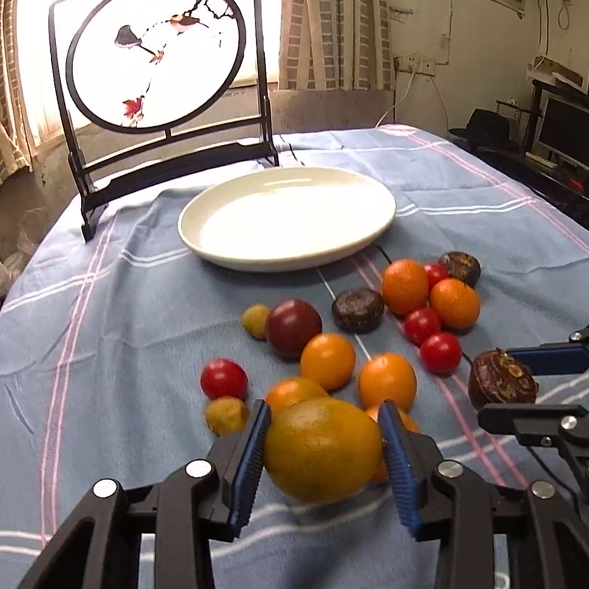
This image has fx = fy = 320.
(1) If the monitor slid sideways at a constant speed, which way, left or right, would get it out of the photo later?
Solution: Left.
(2) In a horizontally flipped print of this photo, which half, left or right, should you tell a friend to check for the monitor?
Solution: Left.
(3) Told to pick the object farther right in the photo, which should the robot choose: the red fruit at (222,376) or the dark wrinkled fruit at (358,310)?
Solution: The dark wrinkled fruit.
(4) If this image were a map with north pointing down, which of the monitor or the red fruit at (222,376) would lie further north?
Solution: The red fruit.
(5) First claim: the dark wrinkled fruit at (358,310) is nearer the camera than the monitor. Second claim: the monitor is nearer the camera than the dark wrinkled fruit at (358,310). Which is true, the first claim or the second claim?
Solution: The first claim.
(6) If the photo were rotated 90 degrees counterclockwise, would the red fruit at (222,376) appear below or above the dark wrinkled fruit at (358,310)?
Solution: Below.
